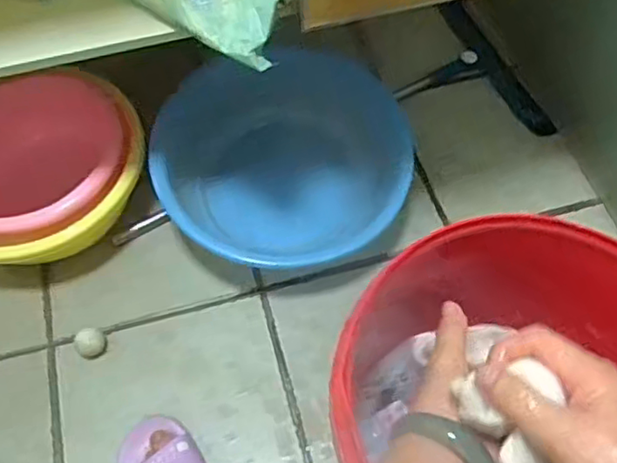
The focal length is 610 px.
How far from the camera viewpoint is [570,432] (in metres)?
0.302

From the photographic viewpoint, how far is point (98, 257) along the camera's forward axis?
904 millimetres

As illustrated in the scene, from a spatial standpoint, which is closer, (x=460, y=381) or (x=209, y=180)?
(x=460, y=381)

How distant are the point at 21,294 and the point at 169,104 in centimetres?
35.6

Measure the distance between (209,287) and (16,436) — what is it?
31.1 centimetres

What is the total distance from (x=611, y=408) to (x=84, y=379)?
0.693 m

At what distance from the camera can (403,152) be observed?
92.1 cm

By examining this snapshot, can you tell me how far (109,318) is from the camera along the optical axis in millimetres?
864

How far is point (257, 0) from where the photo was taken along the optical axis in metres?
0.590

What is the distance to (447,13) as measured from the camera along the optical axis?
1.143 m

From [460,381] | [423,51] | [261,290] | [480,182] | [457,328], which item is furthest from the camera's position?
[423,51]

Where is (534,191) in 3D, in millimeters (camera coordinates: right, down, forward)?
(356, -62, 953)

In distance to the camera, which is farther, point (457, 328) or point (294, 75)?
point (294, 75)

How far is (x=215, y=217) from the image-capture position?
3.152 feet

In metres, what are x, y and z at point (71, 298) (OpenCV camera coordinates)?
(-0.344, 0.097, 0.878)

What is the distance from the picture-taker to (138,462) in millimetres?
734

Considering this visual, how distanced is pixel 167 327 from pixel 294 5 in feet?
1.549

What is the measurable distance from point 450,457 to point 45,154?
74.4 cm

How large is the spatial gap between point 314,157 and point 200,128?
18.4 cm

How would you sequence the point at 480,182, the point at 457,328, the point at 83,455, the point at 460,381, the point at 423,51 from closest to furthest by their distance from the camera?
the point at 460,381, the point at 457,328, the point at 83,455, the point at 480,182, the point at 423,51

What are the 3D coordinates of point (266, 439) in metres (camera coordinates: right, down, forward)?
(-0.054, 0.267, 0.778)

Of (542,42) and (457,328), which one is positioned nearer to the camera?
(457,328)

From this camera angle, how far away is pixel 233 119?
959 mm
